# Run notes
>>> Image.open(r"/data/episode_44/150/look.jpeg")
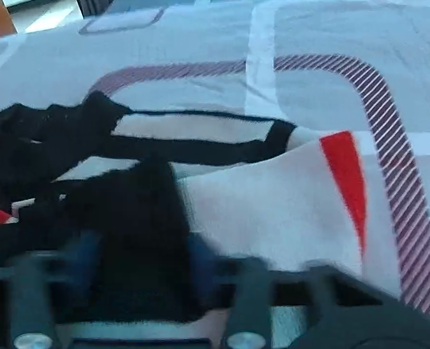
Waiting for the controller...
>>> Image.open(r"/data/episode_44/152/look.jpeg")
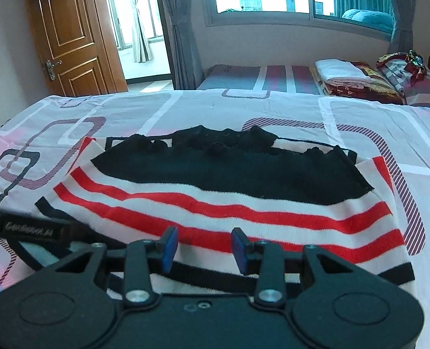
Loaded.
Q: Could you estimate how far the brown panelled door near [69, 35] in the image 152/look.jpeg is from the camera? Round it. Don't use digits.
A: one hundred forty-three centimetres
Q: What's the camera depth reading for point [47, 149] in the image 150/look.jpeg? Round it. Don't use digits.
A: twenty-five centimetres
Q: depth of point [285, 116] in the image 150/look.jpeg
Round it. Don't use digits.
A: twenty-five centimetres
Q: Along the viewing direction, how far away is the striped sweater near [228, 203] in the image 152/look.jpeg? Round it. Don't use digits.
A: twenty-one centimetres
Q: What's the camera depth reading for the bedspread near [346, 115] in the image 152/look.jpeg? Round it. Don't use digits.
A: thirty-eight centimetres
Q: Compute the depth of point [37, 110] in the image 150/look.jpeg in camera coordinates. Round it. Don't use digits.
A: thirty centimetres
